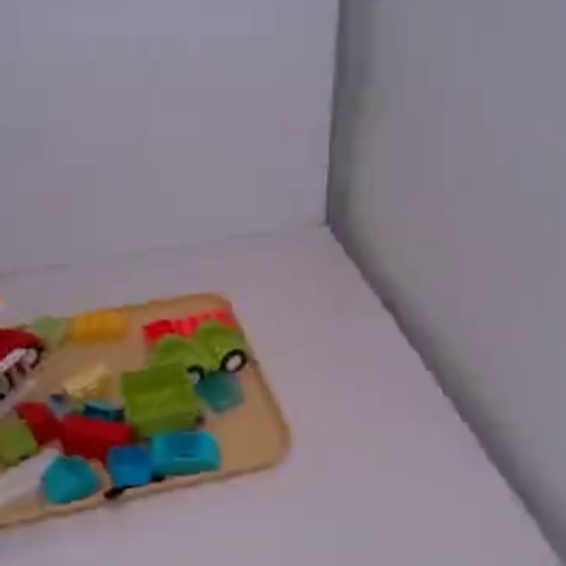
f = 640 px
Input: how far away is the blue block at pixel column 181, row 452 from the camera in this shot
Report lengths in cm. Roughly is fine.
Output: 55 cm
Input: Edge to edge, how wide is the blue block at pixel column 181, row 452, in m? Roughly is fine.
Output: 0.04 m
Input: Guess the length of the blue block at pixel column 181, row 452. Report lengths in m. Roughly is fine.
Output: 0.06 m
